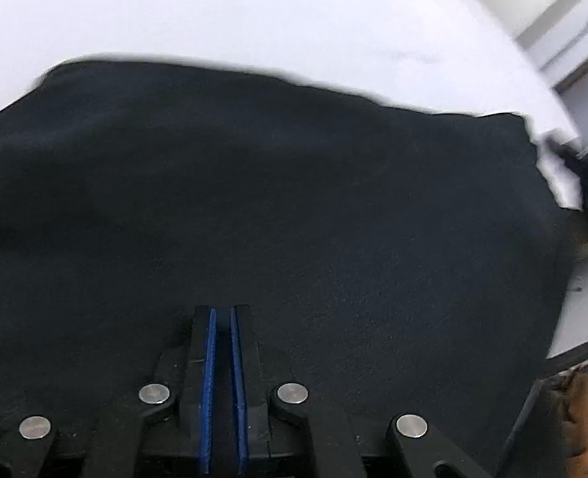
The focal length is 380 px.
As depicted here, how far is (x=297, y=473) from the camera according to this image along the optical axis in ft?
0.226

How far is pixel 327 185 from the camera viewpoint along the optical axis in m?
0.180

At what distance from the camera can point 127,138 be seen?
0.138m

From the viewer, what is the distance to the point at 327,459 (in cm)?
6.3

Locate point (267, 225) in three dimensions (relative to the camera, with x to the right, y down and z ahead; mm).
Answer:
(-10, -5, 154)

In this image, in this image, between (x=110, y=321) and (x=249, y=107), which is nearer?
(x=110, y=321)

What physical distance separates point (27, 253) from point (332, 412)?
0.107 m

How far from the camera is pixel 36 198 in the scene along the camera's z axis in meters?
0.112

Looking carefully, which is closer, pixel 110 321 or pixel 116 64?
pixel 110 321

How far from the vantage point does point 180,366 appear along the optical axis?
0.090 metres

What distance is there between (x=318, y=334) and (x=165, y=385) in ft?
0.249

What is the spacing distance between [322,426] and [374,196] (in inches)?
5.51

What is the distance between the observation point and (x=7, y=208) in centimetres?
10.5

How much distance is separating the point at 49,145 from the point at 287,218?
100 mm

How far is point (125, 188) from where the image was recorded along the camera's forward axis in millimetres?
130

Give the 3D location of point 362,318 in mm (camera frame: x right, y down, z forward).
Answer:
(30, 34, 162)

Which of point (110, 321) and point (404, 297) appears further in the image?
point (404, 297)

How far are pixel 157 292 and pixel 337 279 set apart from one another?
75mm

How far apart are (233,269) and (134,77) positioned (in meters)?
0.100

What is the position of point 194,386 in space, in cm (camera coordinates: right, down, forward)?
(-2.2, 3.4, 8.2)

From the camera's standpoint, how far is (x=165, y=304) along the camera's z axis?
121mm
